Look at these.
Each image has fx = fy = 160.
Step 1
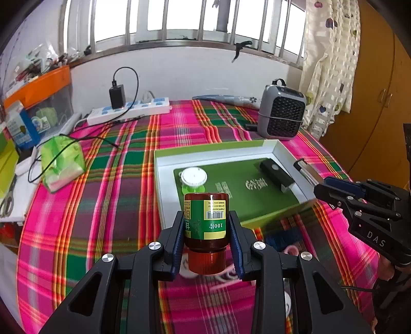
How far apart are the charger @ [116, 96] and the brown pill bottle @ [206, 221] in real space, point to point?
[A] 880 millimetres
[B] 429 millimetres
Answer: [B] 429 millimetres
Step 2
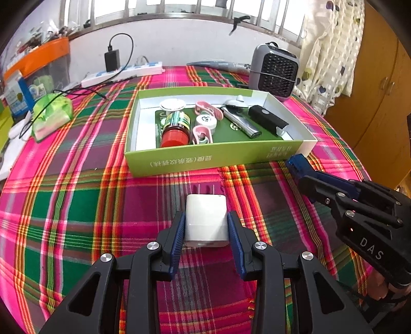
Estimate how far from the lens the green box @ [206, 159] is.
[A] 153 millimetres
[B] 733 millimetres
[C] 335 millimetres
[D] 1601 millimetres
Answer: [A] 153 millimetres
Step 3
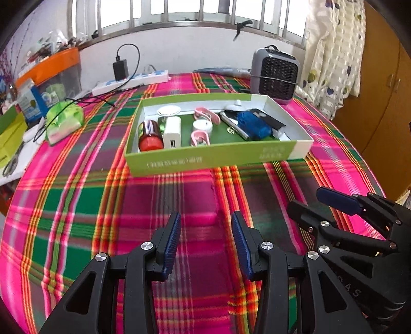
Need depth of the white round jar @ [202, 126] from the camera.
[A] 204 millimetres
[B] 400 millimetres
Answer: [A] 204 millimetres
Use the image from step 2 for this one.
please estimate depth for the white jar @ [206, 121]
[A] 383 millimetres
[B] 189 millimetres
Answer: [B] 189 millimetres
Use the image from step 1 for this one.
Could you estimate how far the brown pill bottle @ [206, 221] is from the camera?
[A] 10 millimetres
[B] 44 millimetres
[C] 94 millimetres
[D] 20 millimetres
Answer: [C] 94 millimetres
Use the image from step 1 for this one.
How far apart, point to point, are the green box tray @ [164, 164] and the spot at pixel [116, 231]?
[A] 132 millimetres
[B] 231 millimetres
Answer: [A] 132 millimetres
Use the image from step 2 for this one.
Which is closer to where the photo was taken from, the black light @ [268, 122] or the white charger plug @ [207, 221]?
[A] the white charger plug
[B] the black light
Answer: [A] the white charger plug
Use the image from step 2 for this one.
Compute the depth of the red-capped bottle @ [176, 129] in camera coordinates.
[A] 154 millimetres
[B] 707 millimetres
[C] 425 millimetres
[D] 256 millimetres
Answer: [A] 154 millimetres
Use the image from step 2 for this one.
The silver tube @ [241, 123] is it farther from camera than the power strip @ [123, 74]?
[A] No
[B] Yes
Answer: [A] No
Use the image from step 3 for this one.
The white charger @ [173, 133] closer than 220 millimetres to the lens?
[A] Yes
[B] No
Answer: [A] Yes
